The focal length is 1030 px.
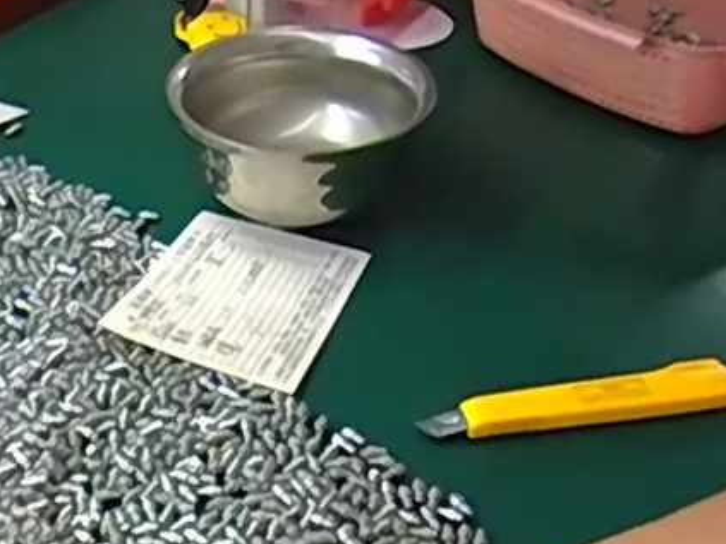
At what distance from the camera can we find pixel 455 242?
511mm

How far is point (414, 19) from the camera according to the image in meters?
0.718

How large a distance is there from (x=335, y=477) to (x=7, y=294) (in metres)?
0.179

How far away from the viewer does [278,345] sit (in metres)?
0.437

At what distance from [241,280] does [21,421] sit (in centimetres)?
13.0

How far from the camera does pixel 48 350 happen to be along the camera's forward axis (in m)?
0.414

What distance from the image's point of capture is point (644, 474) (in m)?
0.430

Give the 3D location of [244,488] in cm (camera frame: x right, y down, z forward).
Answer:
(-4.4, 8.0, 37.4)

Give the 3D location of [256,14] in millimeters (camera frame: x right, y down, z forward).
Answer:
(-67, -161, 644)

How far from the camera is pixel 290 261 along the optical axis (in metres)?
0.489

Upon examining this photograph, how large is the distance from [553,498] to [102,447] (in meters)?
0.175

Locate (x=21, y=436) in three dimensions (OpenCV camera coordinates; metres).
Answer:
(-0.128, 0.062, 0.376)

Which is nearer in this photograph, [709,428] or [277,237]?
[709,428]

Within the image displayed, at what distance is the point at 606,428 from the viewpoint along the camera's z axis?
422 mm

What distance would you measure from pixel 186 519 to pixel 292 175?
176mm

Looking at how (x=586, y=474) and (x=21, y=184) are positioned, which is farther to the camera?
(x=21, y=184)

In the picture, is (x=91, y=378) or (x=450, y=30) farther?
(x=450, y=30)

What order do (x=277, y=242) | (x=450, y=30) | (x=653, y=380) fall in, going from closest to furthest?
(x=653, y=380)
(x=277, y=242)
(x=450, y=30)

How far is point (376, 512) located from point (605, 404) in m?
0.107

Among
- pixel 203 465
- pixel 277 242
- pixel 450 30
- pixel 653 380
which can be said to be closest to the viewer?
pixel 203 465

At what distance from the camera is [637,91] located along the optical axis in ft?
1.939

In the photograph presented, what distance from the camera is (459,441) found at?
40.4 centimetres

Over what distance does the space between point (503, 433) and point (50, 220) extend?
0.788 feet
